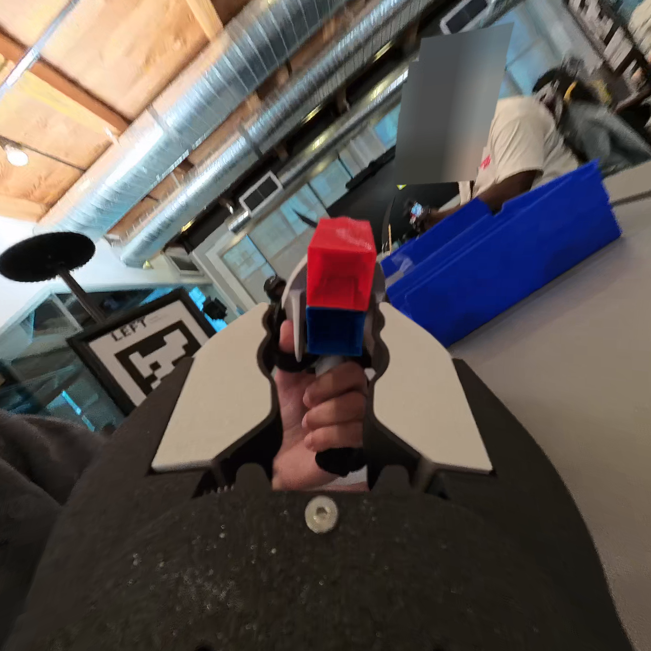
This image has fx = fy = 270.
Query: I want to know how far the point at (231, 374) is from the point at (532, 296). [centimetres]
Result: 42.4 cm.
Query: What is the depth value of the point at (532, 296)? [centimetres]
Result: 36.9 cm.
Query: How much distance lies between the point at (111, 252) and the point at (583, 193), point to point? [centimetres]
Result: 432.7 cm.
